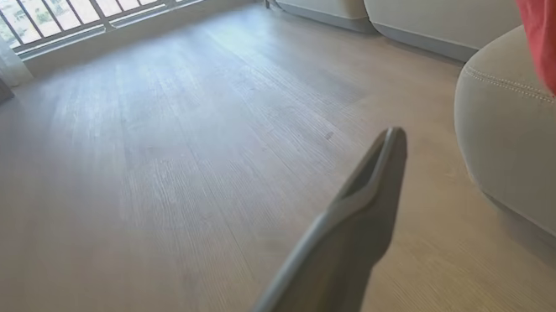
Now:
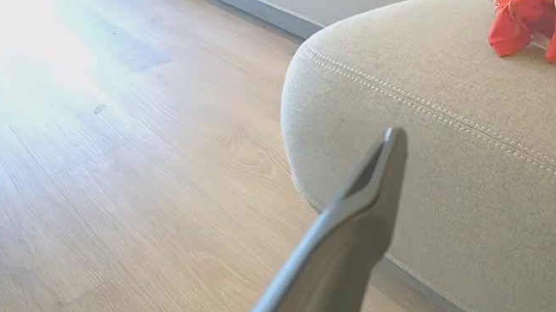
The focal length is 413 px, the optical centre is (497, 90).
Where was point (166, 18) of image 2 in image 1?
[363, 62]
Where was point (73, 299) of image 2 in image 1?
hidden
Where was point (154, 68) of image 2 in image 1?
[361, 100]
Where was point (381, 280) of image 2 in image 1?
[548, 255]
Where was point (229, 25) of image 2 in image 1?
[407, 59]
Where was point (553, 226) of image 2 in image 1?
out of view
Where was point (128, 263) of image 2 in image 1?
hidden
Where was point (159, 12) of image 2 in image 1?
[357, 57]
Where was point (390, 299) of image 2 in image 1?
out of view
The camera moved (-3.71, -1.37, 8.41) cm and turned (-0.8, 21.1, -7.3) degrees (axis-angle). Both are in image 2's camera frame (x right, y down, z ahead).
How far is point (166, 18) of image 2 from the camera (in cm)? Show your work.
Same point in image 1: (363, 62)
Lens distortion: too large to triangulate
Depth ≈ 128.9 cm
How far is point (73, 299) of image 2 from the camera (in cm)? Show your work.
Same point in image 1: hidden, so can't triangulate
Depth ≈ 52.2 cm
